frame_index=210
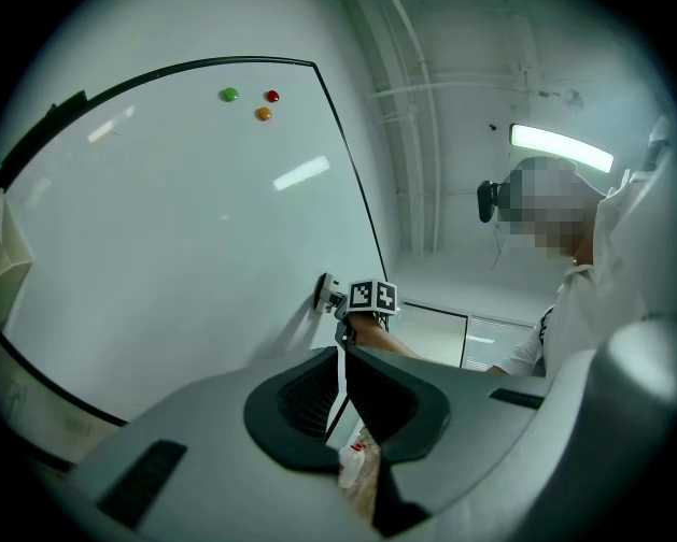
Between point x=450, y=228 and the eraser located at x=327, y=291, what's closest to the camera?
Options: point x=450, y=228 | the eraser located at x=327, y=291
the eraser located at x=327, y=291
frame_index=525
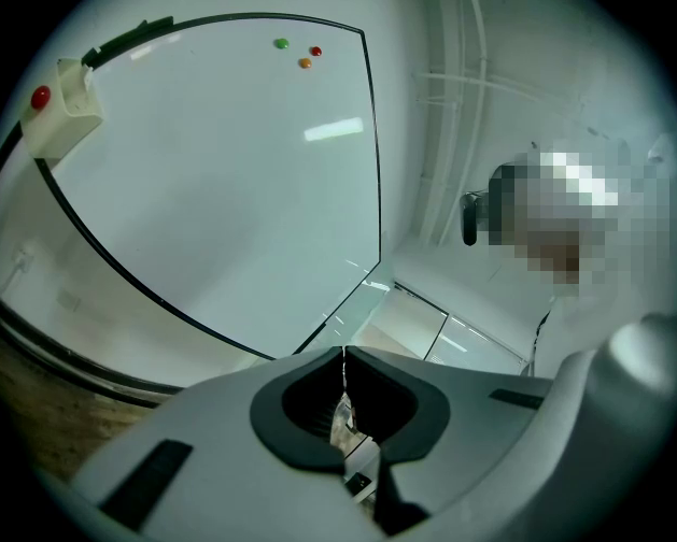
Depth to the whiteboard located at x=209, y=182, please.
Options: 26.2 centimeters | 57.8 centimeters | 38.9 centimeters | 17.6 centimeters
26.2 centimeters
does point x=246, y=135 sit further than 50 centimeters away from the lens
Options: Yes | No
No
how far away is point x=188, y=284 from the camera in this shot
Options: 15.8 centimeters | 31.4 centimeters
31.4 centimeters
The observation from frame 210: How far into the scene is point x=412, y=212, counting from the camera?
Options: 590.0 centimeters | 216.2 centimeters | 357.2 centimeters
216.2 centimeters
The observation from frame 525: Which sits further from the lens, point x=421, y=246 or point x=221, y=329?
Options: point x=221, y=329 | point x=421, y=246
point x=421, y=246
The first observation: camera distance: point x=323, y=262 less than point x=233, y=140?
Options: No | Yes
No
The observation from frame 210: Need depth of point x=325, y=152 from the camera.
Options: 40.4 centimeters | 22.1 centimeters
40.4 centimeters
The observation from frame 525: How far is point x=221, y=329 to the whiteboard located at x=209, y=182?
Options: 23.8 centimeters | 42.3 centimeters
42.3 centimeters
